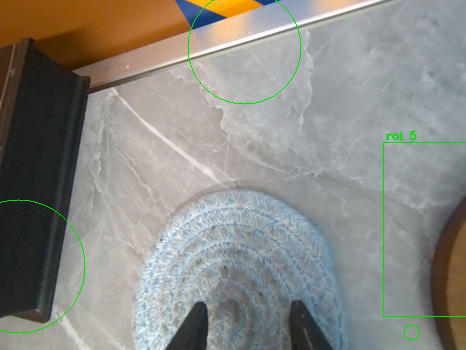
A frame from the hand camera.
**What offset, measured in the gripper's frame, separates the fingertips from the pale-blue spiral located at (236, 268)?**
Left: 0.7 cm; up: 0.6 cm; forward: 1.8 cm

